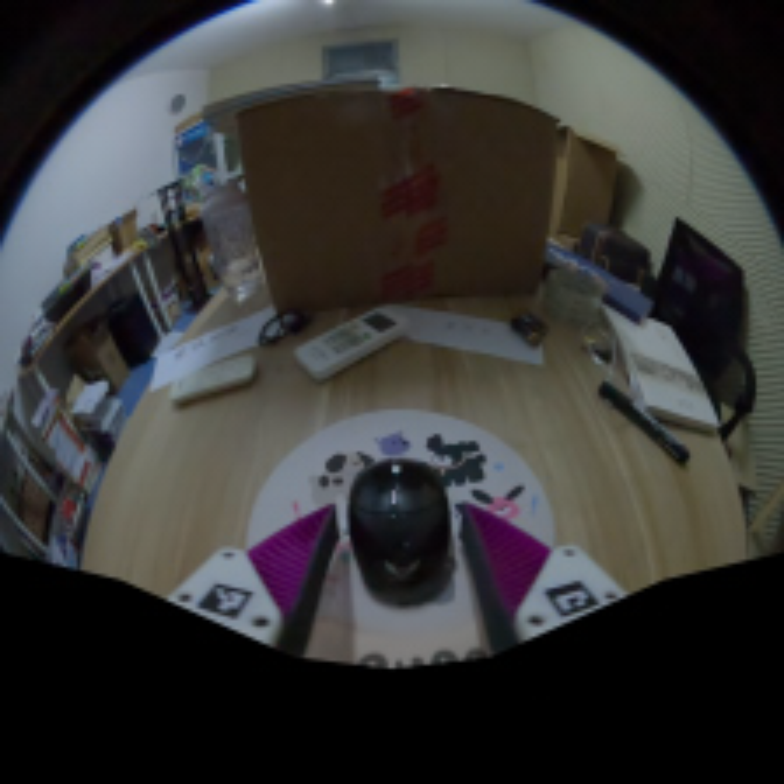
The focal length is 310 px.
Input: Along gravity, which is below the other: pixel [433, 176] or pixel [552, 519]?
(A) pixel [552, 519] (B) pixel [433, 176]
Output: A
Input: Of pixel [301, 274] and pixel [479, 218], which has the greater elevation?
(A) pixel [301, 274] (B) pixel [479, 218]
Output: B
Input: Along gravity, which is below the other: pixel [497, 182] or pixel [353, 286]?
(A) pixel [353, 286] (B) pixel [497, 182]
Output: A
